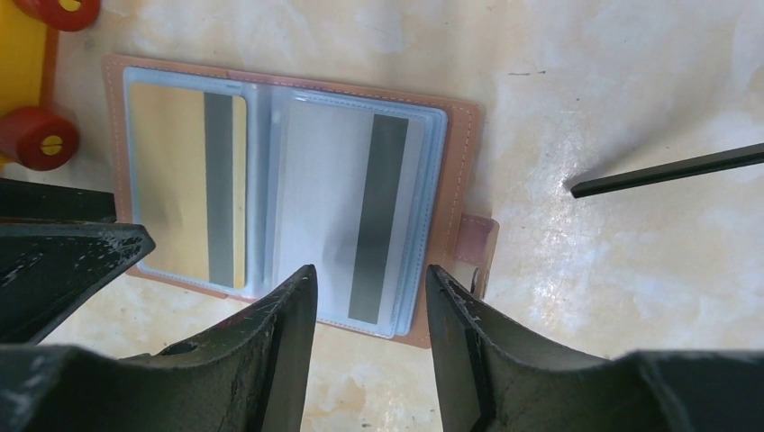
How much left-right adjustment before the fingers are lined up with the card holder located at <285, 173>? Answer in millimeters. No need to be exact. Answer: It's 36 millimeters left.
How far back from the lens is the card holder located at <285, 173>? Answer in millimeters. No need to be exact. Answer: I'd estimate 161 millimeters.
